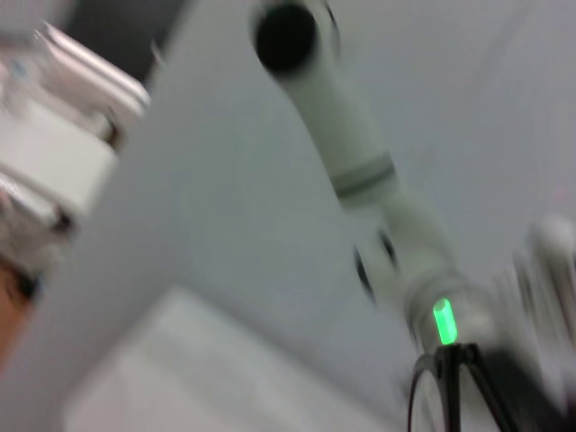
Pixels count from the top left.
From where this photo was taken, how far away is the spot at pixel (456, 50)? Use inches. That's 30.7 in.
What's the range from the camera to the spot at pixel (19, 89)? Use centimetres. Approximately 96.8 cm.
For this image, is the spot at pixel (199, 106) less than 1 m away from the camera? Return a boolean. True
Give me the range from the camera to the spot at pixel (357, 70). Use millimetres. Close to 781 mm.
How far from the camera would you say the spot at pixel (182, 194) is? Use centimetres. Around 80.9 cm.
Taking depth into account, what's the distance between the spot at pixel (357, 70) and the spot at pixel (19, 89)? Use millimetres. About 604 mm.
